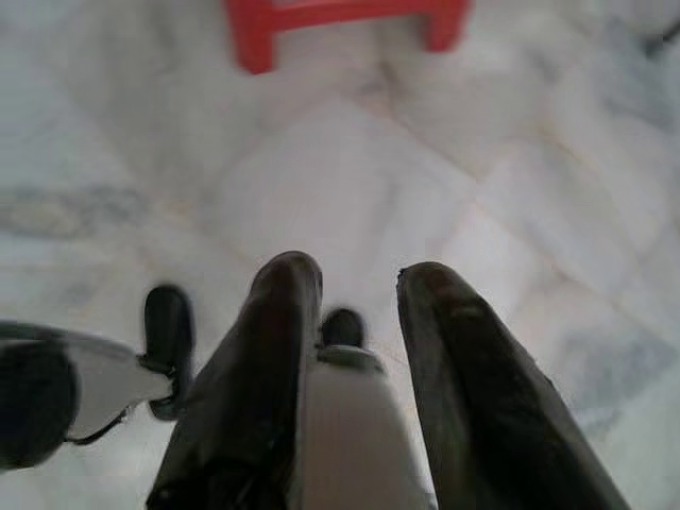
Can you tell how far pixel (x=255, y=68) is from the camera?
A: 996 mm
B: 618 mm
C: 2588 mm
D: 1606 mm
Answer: B
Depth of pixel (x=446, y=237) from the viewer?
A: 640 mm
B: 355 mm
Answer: A
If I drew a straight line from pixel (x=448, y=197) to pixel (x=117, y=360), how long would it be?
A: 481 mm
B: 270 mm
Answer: A
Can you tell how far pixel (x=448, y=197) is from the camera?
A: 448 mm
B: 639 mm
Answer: B
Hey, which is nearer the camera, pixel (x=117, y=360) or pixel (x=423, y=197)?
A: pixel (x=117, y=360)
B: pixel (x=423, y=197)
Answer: A
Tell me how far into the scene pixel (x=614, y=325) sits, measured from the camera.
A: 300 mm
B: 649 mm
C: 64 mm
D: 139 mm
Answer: B
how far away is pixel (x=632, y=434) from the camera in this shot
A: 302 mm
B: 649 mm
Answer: B
